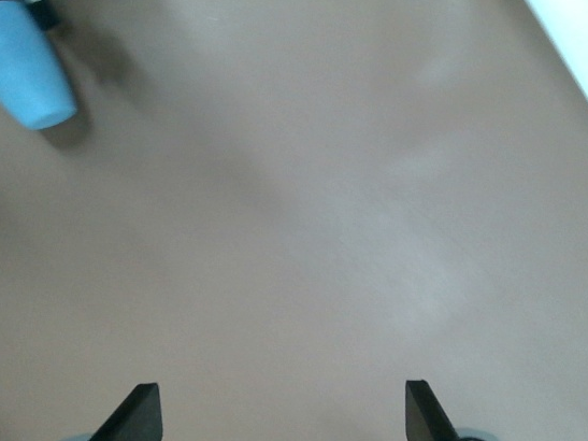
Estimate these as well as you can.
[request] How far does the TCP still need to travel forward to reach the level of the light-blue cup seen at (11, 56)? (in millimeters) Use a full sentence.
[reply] The remaining forward travel before the fingers are even with the light-blue cup seen at (11, 56) is 255 millimeters.
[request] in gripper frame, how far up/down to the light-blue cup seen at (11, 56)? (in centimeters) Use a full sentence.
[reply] The up/down offset of the light-blue cup seen at (11, 56) from the tool axis, in the end effector's frame, is 20.2 centimeters up.
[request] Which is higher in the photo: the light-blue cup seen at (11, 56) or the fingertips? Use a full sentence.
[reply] The light-blue cup seen at (11, 56) is higher in the photo.
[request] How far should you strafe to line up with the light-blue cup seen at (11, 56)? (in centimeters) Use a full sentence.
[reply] Seen from the wrist camera, the light-blue cup seen at (11, 56) is offset from the fingertips by 27.1 centimeters left.
